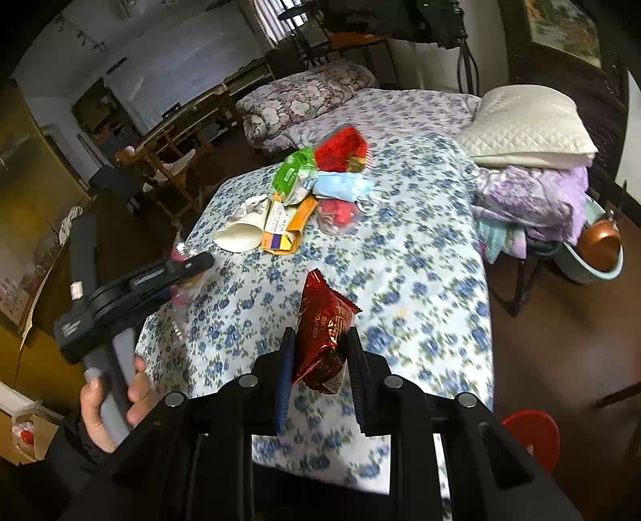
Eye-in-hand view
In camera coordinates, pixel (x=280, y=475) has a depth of 16.2 centimetres.
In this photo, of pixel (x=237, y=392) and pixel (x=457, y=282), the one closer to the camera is pixel (x=237, y=392).
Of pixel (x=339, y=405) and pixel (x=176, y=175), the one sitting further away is pixel (x=176, y=175).
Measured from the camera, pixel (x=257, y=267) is 31.7 centimetres away.
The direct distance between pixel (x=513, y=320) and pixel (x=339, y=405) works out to 69.4 centimetres.
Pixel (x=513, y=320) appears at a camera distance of 57.8 centimetres.
